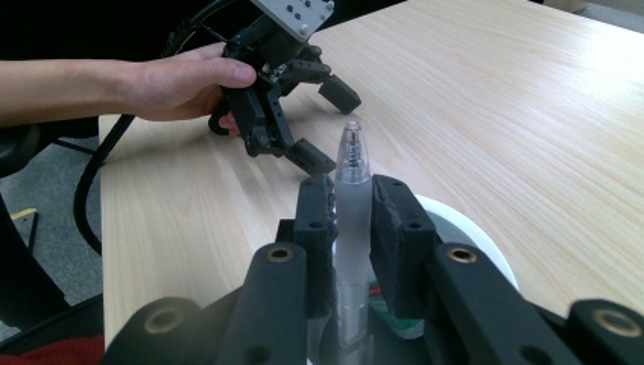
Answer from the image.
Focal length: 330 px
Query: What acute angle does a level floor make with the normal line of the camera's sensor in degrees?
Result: about 47°
